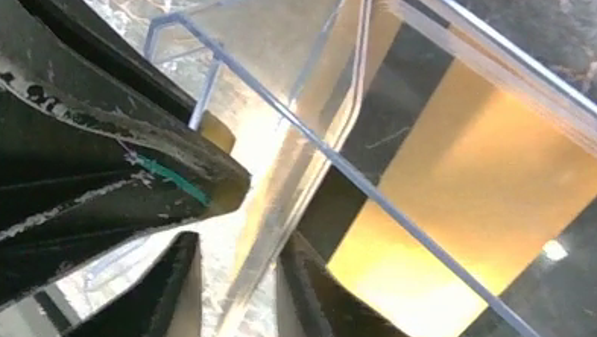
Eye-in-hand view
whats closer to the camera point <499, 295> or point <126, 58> Point <126, 58>.
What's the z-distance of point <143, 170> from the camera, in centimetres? About 13.2 centimetres.
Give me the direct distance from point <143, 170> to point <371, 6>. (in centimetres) About 6.0 centimetres.
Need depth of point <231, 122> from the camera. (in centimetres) About 18.6 centimetres.
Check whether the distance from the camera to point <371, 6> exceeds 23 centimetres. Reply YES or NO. NO.
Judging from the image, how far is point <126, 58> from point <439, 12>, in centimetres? About 6.5 centimetres.
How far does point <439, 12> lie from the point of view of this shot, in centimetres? About 13.9 centimetres.
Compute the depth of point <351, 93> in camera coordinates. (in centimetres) About 15.0 centimetres.
